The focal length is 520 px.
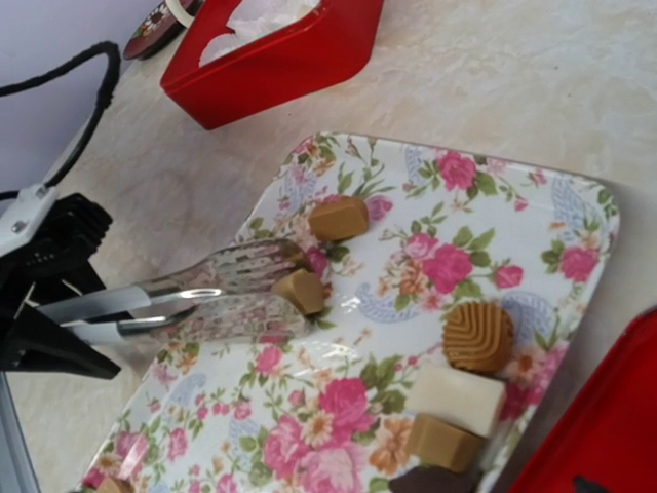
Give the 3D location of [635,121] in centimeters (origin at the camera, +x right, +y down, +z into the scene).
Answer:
(14.9, -6.0, 22.4)

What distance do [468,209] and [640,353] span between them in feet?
0.35

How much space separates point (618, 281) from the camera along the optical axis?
194mm

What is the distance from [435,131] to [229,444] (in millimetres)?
208

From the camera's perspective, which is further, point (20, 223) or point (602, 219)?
point (20, 223)

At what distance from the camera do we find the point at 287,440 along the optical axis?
9.53 inches

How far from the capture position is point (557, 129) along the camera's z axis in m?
0.25

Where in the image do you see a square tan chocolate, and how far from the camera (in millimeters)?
(300,291), 263 millimeters

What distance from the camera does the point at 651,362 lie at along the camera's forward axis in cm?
17.1

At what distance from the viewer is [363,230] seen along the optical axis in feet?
0.92

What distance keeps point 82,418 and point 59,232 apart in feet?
0.62

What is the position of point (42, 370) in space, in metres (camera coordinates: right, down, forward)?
(-0.180, 0.079, 0.307)

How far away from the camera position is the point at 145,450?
0.977 feet

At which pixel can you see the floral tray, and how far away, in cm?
(534, 220), 22.8 cm

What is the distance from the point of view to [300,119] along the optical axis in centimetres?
38.7

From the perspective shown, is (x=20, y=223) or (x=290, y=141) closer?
(x=20, y=223)

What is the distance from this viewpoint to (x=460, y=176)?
260 mm

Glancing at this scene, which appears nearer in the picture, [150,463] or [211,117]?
[150,463]

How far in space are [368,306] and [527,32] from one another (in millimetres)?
196
